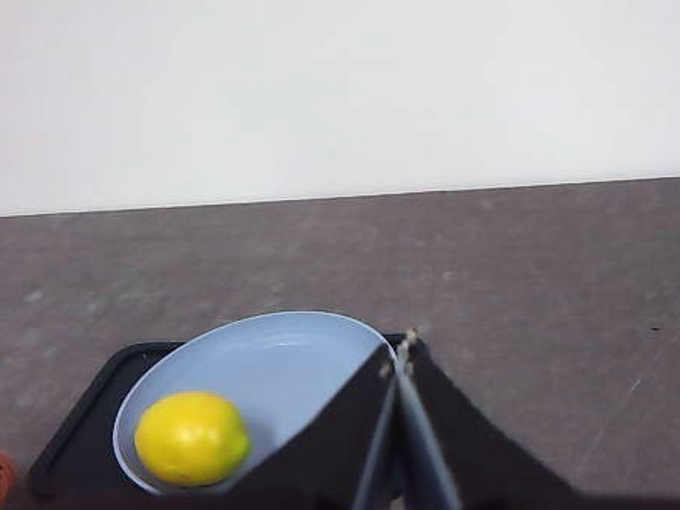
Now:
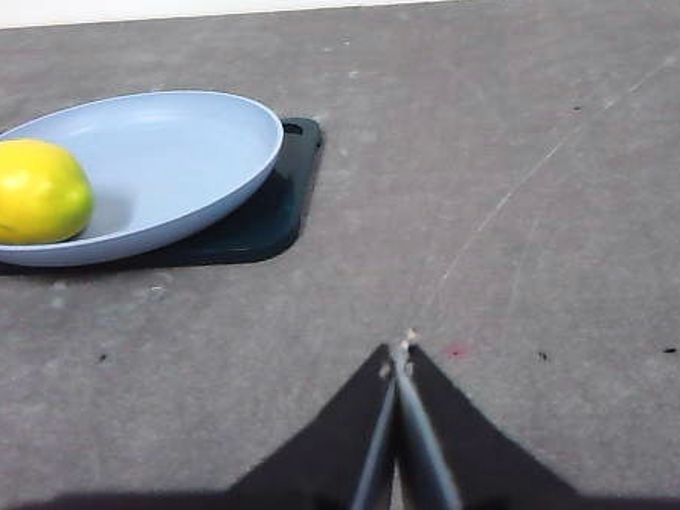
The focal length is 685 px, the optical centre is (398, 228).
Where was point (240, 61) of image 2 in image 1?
[345, 257]
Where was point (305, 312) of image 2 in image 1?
out of view
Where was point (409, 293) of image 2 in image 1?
out of view
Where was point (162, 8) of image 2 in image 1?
[272, 193]
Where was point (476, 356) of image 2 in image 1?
out of view
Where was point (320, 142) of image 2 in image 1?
hidden
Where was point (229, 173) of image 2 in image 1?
hidden
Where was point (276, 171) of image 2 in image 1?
hidden
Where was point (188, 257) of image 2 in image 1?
hidden
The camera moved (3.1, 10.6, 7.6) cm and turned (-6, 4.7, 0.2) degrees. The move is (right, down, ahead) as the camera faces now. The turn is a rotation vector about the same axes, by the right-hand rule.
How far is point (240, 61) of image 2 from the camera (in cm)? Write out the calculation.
Match in image 1: (345, 257)
Lens distortion: small
With the camera's turn undone = (345, 257) rotated by (6, -4.7, -0.2) degrees = (288, 185)
Parallax in y = 185 - 61 = 124 px
Pixels from centre = 185 - 228 = -43 px
Depth = (focal length * move down - pixels from centre * move ahead) / parallax = (685 * 10.6 - (-43) * 7.6) / 124 = (7261 - (-326.8)) / 124 = 7587.8 / 124 = 61.2 cm
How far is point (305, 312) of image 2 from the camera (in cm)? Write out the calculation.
Match in image 1: out of view, so can't triangulate
Depth by eye: about 33.0 cm
